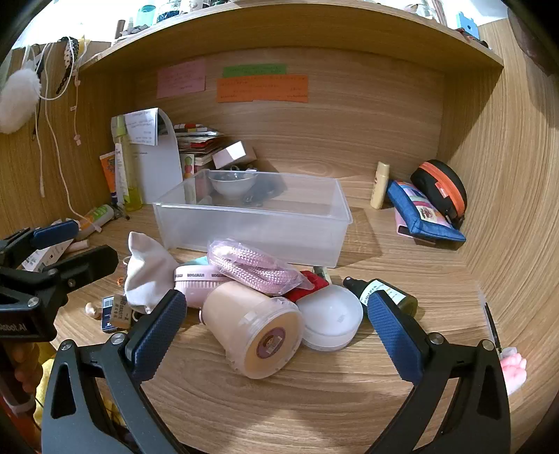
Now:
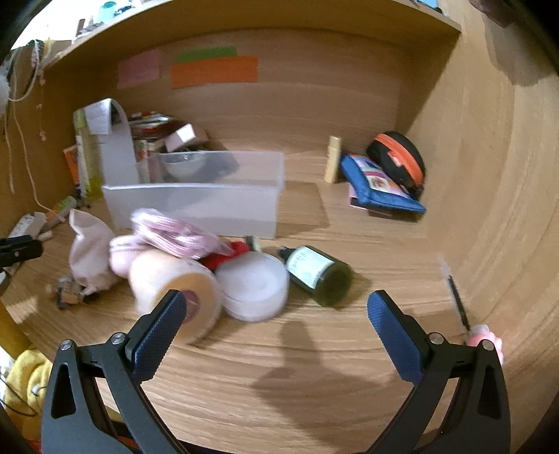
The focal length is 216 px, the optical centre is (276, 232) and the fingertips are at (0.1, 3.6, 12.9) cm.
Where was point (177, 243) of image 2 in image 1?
[259, 277]
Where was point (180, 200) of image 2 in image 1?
[241, 224]
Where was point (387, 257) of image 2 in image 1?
[435, 286]
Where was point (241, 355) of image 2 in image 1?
[319, 383]
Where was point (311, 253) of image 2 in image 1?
[384, 287]
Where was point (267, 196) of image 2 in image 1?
[333, 227]
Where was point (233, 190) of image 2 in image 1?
[298, 219]
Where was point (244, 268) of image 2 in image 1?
[322, 302]
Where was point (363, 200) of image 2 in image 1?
[413, 230]
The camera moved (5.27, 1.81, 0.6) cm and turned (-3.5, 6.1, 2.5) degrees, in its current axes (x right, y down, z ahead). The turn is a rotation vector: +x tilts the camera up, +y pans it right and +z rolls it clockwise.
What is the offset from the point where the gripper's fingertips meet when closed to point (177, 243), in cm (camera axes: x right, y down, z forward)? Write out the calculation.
In image 1: (259, 277)
Lens distortion: too large to triangulate
Estimated depth ~ 16.3 cm
Right of the camera ~ -8.0 cm
Down from the camera ~ 1.0 cm
Offset = (right, down, depth) - fingertips = (-8.0, 1.0, 16.3) - (0.1, 3.6, 12.9) = (-8.1, -2.6, 3.4) cm
Would the fingertips close on that exact spot? no
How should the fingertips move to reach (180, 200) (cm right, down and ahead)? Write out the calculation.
In image 1: (241, 224)
Lens distortion: too large to triangulate
Estimated depth ~ 25.0 cm
Right of the camera ~ -11.9 cm
Down from the camera ~ -4.0 cm
Offset = (right, down, depth) - fingertips = (-11.9, -4.0, 25.0) - (0.1, 3.6, 12.9) = (-12.0, -7.6, 12.1) cm
Would the fingertips close on that exact spot? no
